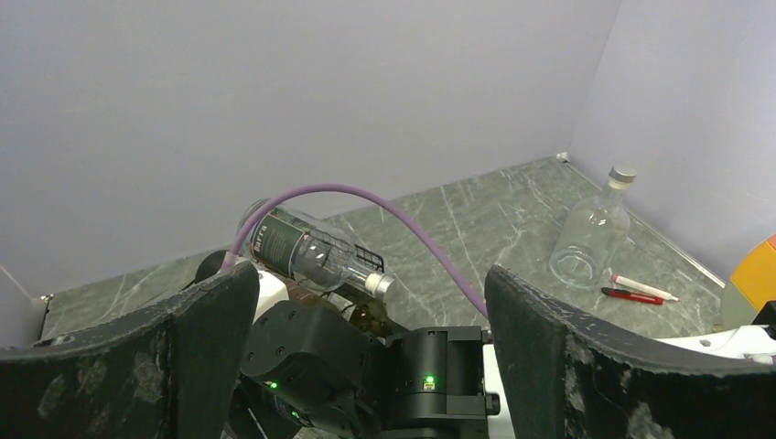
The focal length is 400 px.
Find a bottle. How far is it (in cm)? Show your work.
Position in the image: (594, 233)
Edges: (570, 212), (624, 239)
Apparent size = sqrt((624 - 570)^2 + (239 - 212)^2) = 60 px
Real size: about 9.2 cm
Distance = focal length * real size / apparent size = 400 * 9.2 / 60 = 61.3 cm
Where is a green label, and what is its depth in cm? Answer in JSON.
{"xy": [281, 233], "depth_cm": 52.7}
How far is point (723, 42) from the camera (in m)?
0.651
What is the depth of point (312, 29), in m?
0.598
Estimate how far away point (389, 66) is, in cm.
68.3
